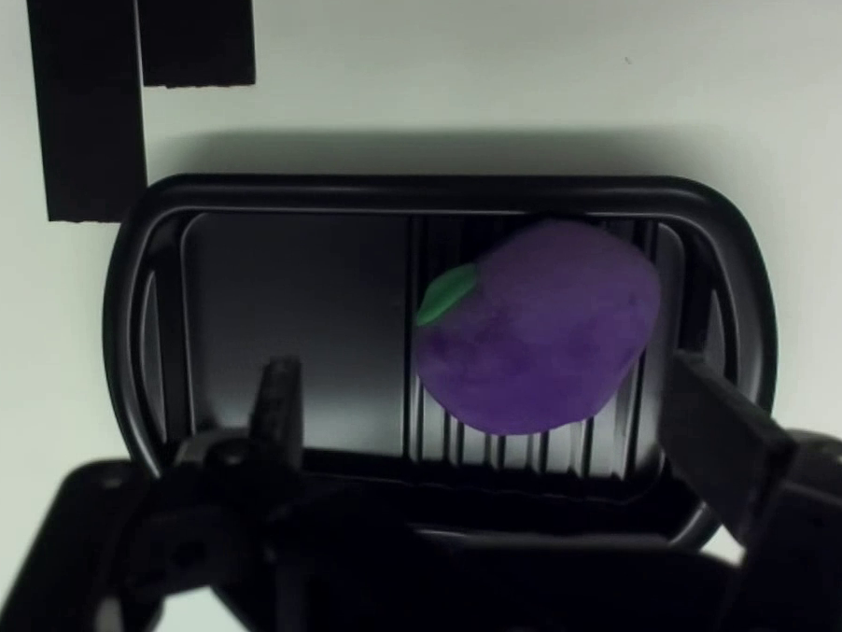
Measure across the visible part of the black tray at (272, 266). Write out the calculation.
Actual size ≈ 25.7 cm
Opposite edges: (104, 333), (775, 366)
Size in pixels = √((775 − 104)² + (366 − 333)²) = 672 px
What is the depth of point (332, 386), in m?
0.310
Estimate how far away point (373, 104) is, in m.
0.279
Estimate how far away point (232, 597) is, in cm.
11.4
